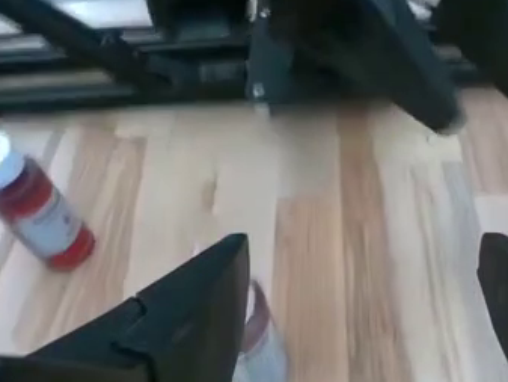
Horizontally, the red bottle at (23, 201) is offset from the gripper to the left.
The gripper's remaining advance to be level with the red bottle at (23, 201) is 5.6 inches.
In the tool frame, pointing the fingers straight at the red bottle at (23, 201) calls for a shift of 6.7 inches left and 2.1 inches down.
